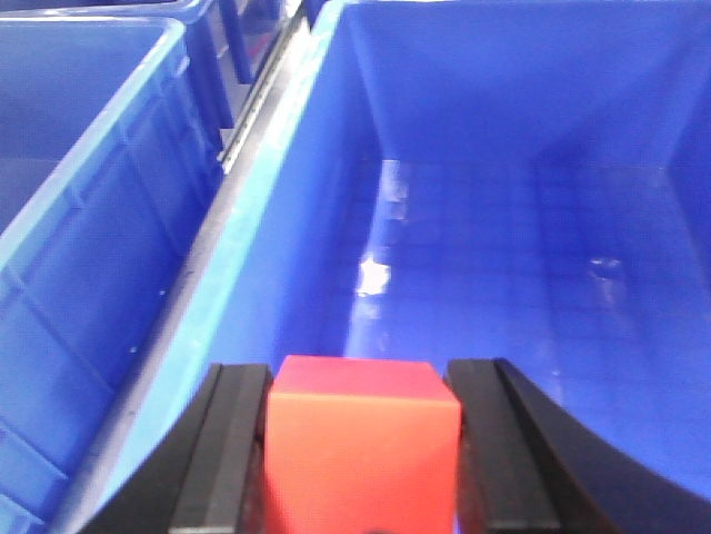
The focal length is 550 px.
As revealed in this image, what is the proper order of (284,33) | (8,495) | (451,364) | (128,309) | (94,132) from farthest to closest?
1. (284,33)
2. (128,309)
3. (94,132)
4. (8,495)
5. (451,364)

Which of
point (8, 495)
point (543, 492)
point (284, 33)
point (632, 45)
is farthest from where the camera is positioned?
point (284, 33)

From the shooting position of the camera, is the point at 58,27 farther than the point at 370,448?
Yes

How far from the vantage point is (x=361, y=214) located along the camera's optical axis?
0.536 meters

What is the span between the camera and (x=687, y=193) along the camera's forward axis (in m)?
0.506

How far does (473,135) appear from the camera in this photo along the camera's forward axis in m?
0.562

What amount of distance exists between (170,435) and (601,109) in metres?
0.530

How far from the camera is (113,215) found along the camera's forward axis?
394 millimetres

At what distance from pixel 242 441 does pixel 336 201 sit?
0.406m

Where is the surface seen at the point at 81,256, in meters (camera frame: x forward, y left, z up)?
(0.362, 0.179, -0.006)

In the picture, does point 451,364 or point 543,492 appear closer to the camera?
point 543,492

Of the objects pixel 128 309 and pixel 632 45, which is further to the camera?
pixel 632 45

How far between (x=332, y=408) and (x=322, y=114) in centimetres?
36.5

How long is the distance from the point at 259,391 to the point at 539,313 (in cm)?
38.1

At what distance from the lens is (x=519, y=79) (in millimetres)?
514

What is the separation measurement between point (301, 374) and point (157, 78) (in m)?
0.398

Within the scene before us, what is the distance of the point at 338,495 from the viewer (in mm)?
95

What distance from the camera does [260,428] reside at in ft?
0.299

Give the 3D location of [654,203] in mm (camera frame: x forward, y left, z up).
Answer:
(521, -282, 42)

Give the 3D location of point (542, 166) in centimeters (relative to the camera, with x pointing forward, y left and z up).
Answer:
(56.9, -19.3, 8.4)

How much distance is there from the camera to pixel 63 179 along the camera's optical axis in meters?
0.336

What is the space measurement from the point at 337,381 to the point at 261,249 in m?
0.214

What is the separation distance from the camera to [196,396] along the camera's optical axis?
9.9 cm
